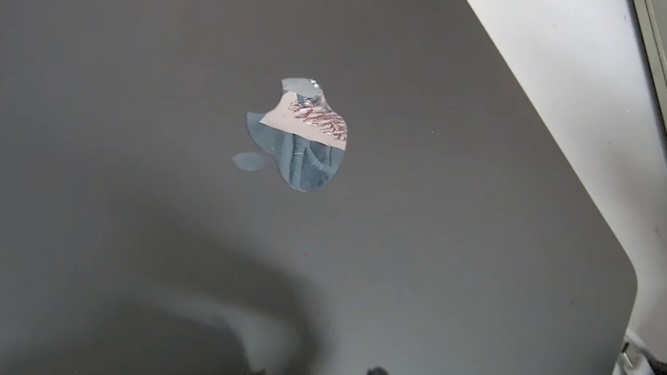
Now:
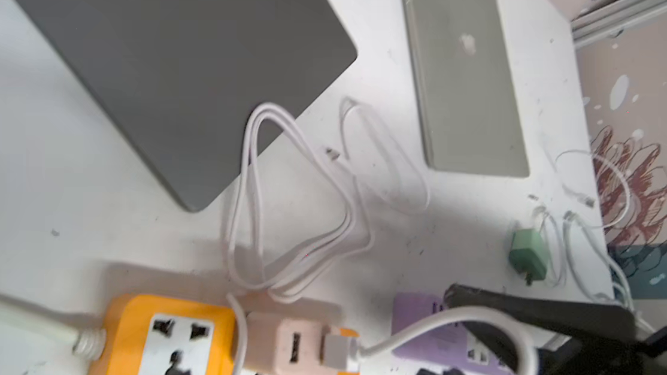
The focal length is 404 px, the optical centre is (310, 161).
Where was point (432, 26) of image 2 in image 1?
out of view
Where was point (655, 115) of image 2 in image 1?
out of view
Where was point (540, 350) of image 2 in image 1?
out of view
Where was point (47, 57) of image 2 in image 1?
out of view
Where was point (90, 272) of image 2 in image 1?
out of view
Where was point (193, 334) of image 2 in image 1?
out of view
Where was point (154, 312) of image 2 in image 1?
out of view
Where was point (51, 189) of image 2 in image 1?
out of view
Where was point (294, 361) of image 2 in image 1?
out of view
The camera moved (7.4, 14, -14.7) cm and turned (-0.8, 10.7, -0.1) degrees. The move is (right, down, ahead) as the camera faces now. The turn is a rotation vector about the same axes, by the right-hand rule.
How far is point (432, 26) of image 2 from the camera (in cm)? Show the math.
In image 1: out of view, so can't triangulate
Depth ≈ 45.6 cm
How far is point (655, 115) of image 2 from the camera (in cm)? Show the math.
In image 1: out of view, so can't triangulate
Depth ≈ 73.6 cm
